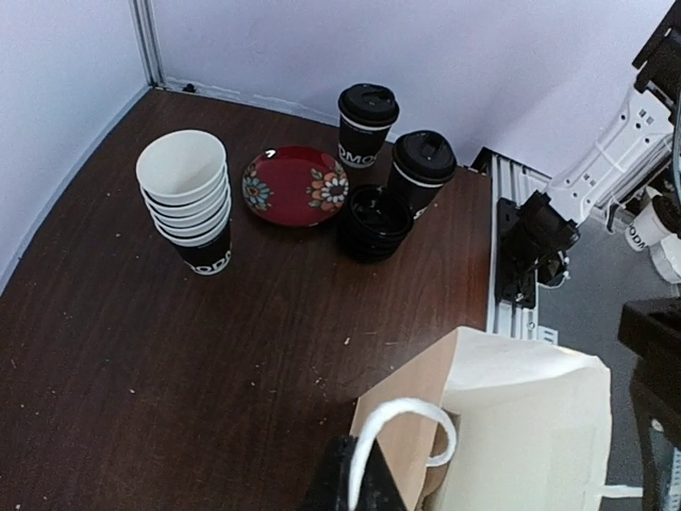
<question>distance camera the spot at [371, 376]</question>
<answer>Roughly 41.6 centimeters</answer>
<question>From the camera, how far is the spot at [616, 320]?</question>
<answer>Roughly 51.1 centimeters</answer>
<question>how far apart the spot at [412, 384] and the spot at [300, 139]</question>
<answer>Roughly 48.1 centimeters</answer>
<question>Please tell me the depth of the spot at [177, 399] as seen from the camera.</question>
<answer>Roughly 36.4 centimeters</answer>
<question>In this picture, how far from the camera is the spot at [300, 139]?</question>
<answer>Roughly 57.7 centimeters</answer>
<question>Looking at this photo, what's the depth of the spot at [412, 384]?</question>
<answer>Roughly 21.1 centimeters</answer>
